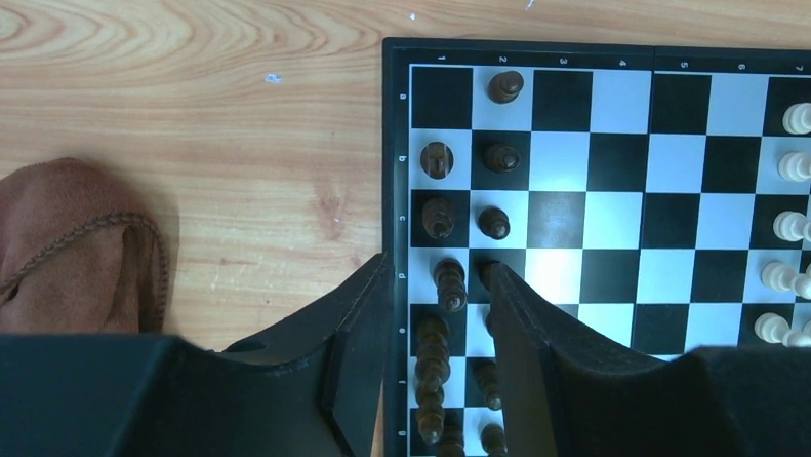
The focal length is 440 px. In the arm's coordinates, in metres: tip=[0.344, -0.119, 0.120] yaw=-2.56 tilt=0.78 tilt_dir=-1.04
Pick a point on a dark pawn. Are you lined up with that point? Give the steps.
Dark pawn: pixel (448, 271)
Going straight down, the gripper lands at: (435, 239)
Offset right in the image ≈ 0.007 m
Offset up in the image ≈ -0.018 m
Image right, in the arm's axes = (cos(yaw), sin(yaw)) = (cos(-2.56), sin(-2.56)) = (-0.836, -0.549)
Image up, in the arm's axes = (-sin(yaw), cos(yaw)) = (0.549, -0.836)
Move = offset right × image right + offset up × image up = 0.007 × (-0.836, -0.549) + (-0.018) × (0.549, -0.836) = (-0.016, 0.011) m
Goal = tip + move = (0.344, -0.119) + (-0.016, 0.011) = (0.328, -0.108) m
Distance to move = √((-0.016)² + 0.011²) = 0.019 m
Lined up (within 0.02 m)? 0.019 < 0.02, so yes
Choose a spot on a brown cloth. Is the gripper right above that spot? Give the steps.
Brown cloth: pixel (82, 249)
Going straight down, the gripper lands at: (435, 239)
Offset right in the image ≈ -0.172 m
Offset up in the image ≈ -0.007 m
Image right, in the arm's axes = (cos(yaw), sin(yaw)) = (cos(-2.56), sin(-2.56)) = (-0.836, -0.549)
Image up, in the arm's axes = (-sin(yaw), cos(yaw)) = (0.549, -0.836)
Move = offset right × image right + offset up × image up = -0.172 × (-0.836, -0.549) + (-0.007) × (0.549, -0.836) = (0.140, 0.100) m
Goal = tip + move = (0.344, -0.119) + (0.140, 0.100) = (0.484, -0.019) m
Distance to move = √(0.140² + 0.100²) = 0.172 m
Lined up (within 0.02 m)? 0.172 ≥ 0.02, so no
